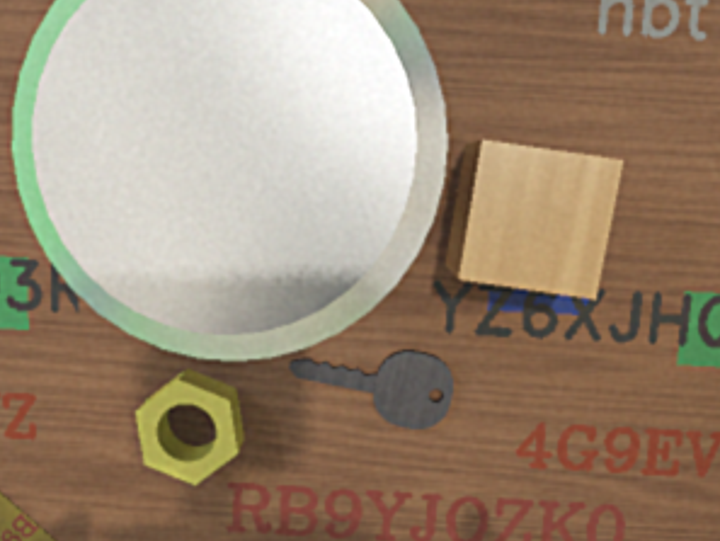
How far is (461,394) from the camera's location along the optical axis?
24.1 cm

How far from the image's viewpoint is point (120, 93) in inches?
3.95

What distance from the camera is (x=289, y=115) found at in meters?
0.101

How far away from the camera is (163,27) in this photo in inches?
3.92

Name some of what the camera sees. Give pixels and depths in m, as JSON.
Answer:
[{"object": "key", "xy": [393, 386], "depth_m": 0.237}, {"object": "nut", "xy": [180, 452], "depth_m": 0.235}, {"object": "block", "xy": [532, 217], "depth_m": 0.203}, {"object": "can", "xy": [229, 137], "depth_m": 0.101}]

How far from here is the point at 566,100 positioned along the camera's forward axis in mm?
233

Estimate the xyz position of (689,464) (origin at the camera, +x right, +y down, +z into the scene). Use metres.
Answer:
(0.093, 0.055, 0.244)

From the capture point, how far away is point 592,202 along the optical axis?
0.203 meters

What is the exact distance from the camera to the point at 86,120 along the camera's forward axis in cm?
10.1

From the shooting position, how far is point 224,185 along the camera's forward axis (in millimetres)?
101

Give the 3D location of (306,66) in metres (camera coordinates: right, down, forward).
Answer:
(-0.006, -0.023, 0.100)
